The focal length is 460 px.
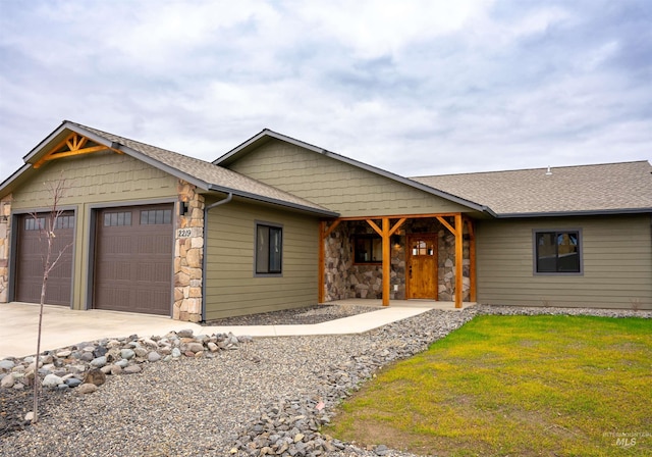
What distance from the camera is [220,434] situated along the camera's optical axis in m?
3.66

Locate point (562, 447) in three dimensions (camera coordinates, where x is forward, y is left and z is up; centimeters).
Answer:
(336, -173, -160)

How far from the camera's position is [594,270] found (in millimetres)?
12062

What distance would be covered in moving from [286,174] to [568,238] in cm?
800

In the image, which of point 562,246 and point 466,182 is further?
point 466,182

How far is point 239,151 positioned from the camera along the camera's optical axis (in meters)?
13.8

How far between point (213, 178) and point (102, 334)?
12.9 ft

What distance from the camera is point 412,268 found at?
14445mm

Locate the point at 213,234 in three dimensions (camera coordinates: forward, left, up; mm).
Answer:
(9156, 2243, -112)

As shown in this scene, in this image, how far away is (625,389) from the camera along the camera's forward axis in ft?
15.1

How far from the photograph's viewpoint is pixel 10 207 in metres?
11.8

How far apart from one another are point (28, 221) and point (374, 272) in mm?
9828

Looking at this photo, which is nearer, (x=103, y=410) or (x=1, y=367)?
(x=103, y=410)

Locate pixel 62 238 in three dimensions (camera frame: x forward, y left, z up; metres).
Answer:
(10.77, 6.17, -0.23)

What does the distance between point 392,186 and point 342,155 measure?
1.65 meters

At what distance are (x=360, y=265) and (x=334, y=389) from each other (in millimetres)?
10351

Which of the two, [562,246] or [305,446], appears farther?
[562,246]

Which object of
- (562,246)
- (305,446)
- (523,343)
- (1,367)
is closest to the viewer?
(305,446)

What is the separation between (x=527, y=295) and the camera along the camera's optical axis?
12664mm

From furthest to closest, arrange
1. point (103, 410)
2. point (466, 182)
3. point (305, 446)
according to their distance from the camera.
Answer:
point (466, 182)
point (103, 410)
point (305, 446)

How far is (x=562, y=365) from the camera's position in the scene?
561cm

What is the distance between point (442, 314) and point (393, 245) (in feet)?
14.0

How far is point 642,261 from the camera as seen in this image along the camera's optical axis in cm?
1166
